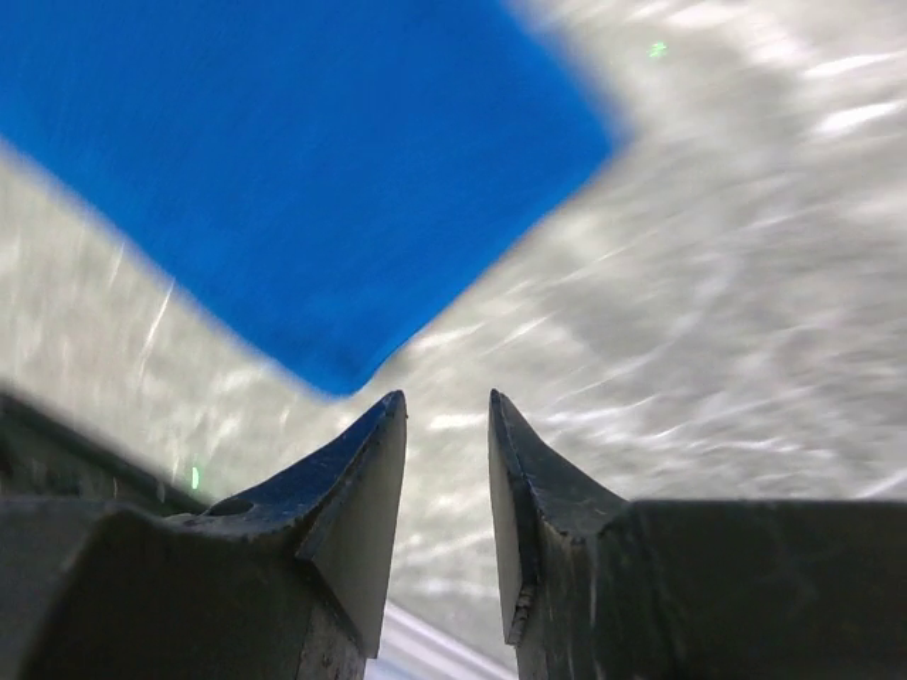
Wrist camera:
Input: From the wrist camera view, is the blue towel at (284, 170) on the gripper's left side? (Y/N)
Output: Y
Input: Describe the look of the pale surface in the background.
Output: It is greyish white and mottled, with shiny, wrinkle-like streaks.
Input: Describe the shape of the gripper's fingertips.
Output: tapered to narrow points
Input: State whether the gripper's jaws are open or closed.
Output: slightly open
Input: Tell me how much farther the gripper must advance to line up with the blue towel at (284, 170). (in inches) No need to be exact. Number only.
Output: 3
